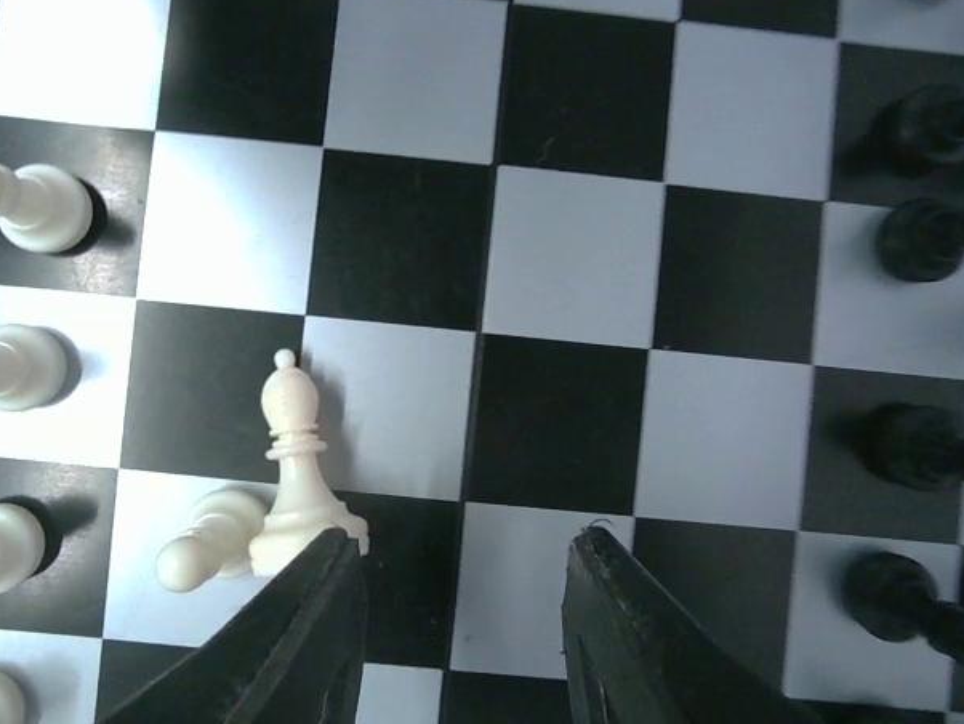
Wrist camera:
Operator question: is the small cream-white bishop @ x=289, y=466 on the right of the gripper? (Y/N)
N
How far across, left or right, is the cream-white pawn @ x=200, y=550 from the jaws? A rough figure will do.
left by 0.04 meters
